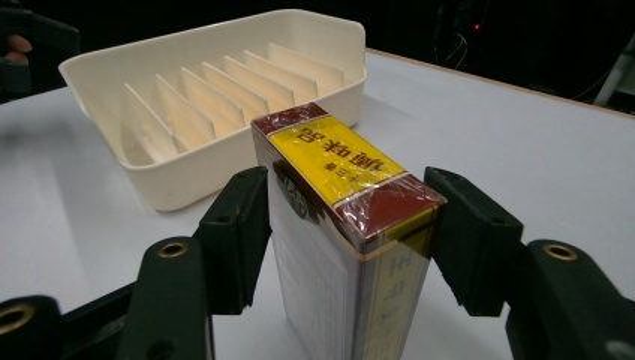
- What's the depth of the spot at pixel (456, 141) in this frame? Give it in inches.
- Maybe 12 in.
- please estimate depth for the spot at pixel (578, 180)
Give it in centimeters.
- Estimated at 25 cm.
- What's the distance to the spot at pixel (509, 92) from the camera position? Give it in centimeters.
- Roughly 37 cm.
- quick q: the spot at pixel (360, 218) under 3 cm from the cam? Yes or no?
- no
